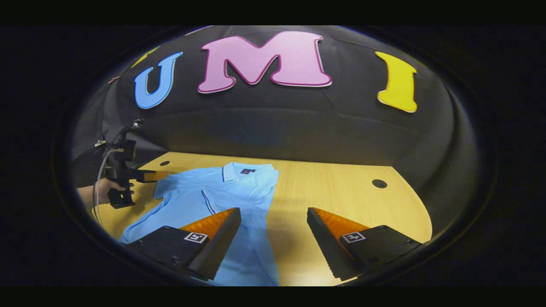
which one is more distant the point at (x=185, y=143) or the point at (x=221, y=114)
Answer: point at (x=185, y=143)
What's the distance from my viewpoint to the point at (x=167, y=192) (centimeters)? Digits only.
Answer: 29.8
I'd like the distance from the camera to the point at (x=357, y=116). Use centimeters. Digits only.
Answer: 30.6
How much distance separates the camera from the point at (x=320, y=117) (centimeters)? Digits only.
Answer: 34.8
